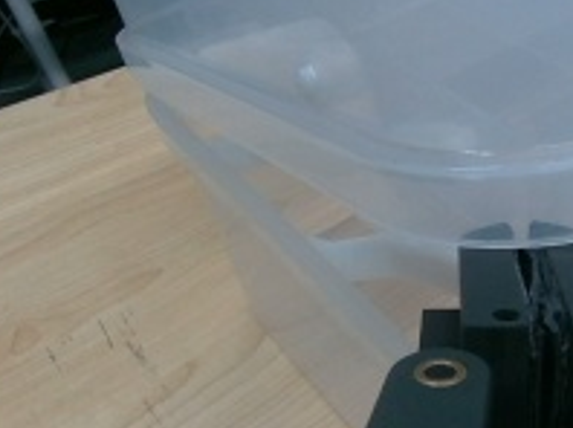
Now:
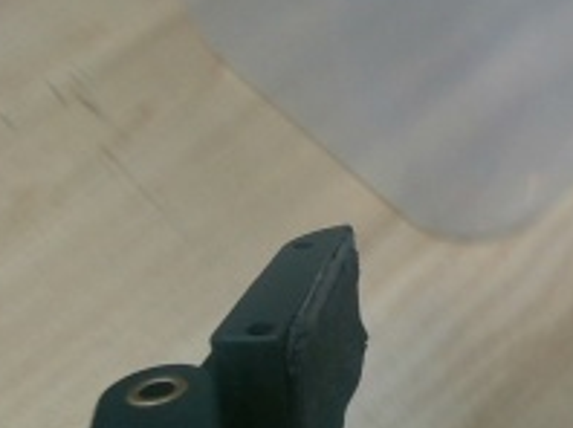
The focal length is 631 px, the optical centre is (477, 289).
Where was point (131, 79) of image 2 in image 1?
[179, 331]
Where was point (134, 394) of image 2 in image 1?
on the gripper
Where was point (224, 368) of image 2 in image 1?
on the gripper
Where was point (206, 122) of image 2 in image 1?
[247, 388]
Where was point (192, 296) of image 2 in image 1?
out of view
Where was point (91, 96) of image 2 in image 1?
[139, 344]
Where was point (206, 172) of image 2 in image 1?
out of view
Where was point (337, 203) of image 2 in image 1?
out of view
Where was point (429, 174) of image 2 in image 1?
out of view
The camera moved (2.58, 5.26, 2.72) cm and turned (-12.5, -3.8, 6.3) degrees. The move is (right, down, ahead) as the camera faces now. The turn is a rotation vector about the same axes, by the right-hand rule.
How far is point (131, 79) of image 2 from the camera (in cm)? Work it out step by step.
Match in image 1: (179, 331)
Lens distortion: small
Corrected for the turn = (179, 331) rotated by (12.5, 3.8, -6.3) degrees = (226, 223)
Shift in y = 223 − 79 = 144 px
Pixels from centre = 223 − 289 = -66 px
Depth = (focal length × move down − pixels from centre × move ahead) / shift = (631 × 5.26 − (-66) × 2.72) / 144 = (3319.06 − (-179.52)) / 144 = 3498.58 / 144 = 24.3 cm
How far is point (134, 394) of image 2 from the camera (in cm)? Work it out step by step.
Match in image 1: it moves with the camera, so can't triangulate
Depth ≈ 7.4 cm
